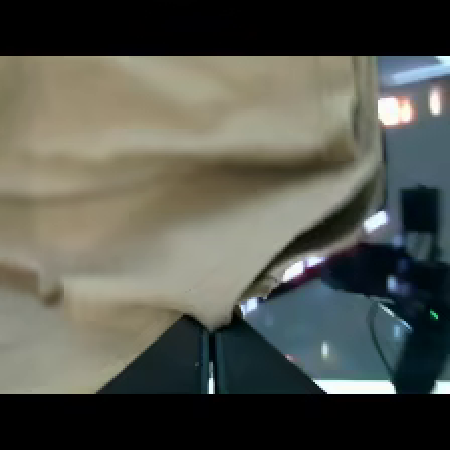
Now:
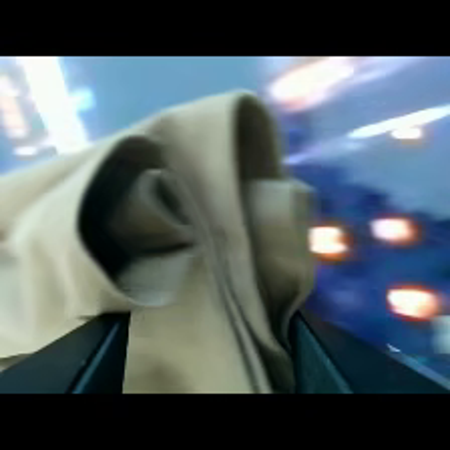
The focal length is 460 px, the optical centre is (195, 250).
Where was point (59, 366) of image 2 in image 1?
on the gripper
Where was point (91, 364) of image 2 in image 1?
on the gripper
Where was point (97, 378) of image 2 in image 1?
on the gripper
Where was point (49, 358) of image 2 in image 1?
on the gripper
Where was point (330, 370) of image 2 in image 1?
on the gripper
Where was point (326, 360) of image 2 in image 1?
on the gripper
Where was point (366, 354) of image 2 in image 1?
on the gripper
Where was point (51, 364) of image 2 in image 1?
on the gripper
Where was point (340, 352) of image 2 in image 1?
on the gripper
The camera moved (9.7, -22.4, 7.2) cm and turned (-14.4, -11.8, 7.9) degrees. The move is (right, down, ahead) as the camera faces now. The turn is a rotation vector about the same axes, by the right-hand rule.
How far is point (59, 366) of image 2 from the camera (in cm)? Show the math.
In image 1: it moves with the camera, so can't triangulate
Depth by eye ≈ 11.3 cm
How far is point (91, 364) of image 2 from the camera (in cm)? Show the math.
In image 1: it moves with the camera, so can't triangulate
Depth by eye ≈ 12.3 cm
